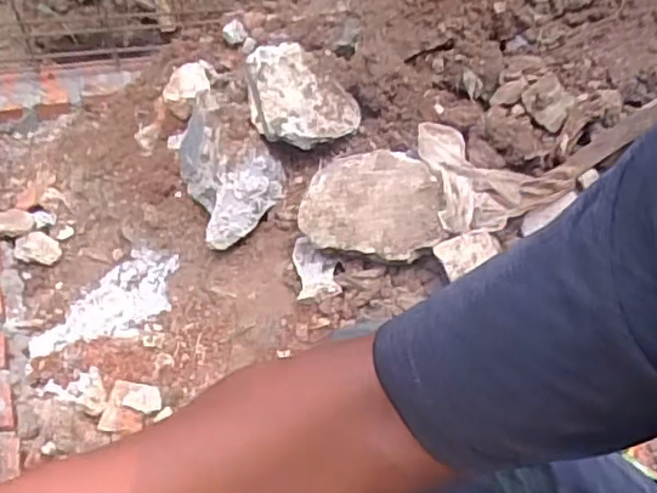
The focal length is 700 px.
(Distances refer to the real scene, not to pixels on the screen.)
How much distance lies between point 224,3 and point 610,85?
3.629ft

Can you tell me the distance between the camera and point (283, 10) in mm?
1261

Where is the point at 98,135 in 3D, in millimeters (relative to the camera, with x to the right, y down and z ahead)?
(-420, -203, 1273)

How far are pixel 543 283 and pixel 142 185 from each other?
955 millimetres

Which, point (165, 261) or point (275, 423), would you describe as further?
point (165, 261)

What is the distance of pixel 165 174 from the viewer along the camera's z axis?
1.126m

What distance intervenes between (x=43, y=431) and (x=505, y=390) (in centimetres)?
82.9

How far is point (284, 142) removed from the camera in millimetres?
1012

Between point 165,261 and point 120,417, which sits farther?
point 165,261

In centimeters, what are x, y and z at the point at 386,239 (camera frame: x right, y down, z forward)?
(7.5, -0.9, 90.2)

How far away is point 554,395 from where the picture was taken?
287 mm

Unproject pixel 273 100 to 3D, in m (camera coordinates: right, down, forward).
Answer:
(-0.078, -0.209, 0.998)

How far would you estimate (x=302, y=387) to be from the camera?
0.334 m

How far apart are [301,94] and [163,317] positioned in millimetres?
395

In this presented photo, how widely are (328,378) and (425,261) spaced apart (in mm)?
607

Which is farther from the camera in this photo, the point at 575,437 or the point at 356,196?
the point at 356,196

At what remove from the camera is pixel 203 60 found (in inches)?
48.62

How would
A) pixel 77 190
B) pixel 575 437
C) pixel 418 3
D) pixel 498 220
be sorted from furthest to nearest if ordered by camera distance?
1. pixel 77 190
2. pixel 418 3
3. pixel 498 220
4. pixel 575 437

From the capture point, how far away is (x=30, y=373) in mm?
1028

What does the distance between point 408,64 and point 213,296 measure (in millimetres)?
450

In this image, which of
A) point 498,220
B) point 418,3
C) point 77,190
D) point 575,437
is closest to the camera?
point 575,437

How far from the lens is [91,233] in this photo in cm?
119.9

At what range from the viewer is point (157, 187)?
1128 mm
